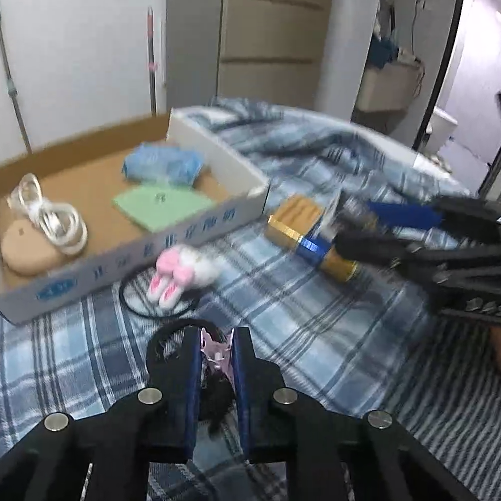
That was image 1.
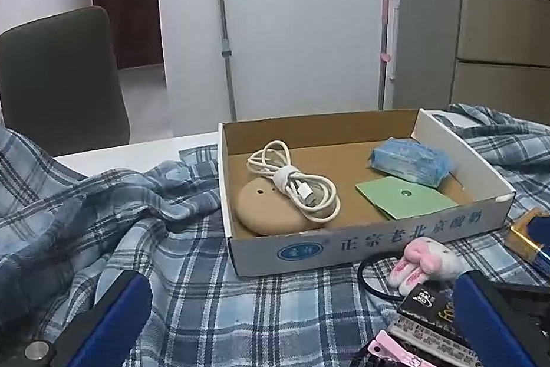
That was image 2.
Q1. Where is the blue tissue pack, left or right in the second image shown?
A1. right

